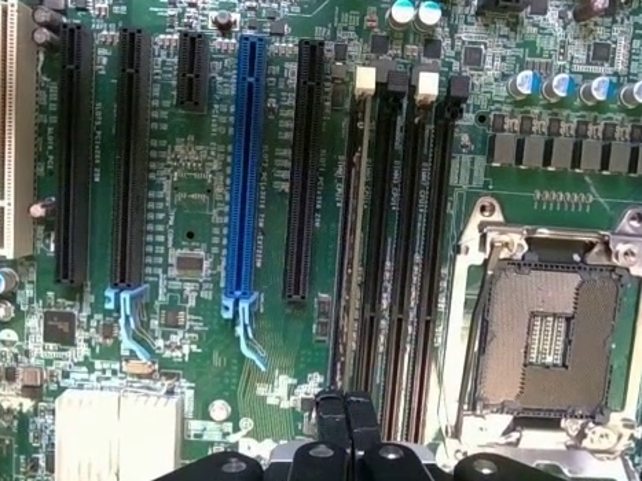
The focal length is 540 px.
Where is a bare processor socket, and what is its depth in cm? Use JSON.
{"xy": [553, 331], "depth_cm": 20.0}
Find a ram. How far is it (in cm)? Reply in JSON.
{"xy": [356, 234], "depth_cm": 19.6}
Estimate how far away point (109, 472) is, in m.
0.199
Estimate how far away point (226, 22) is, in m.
0.186
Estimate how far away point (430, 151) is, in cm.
19.3
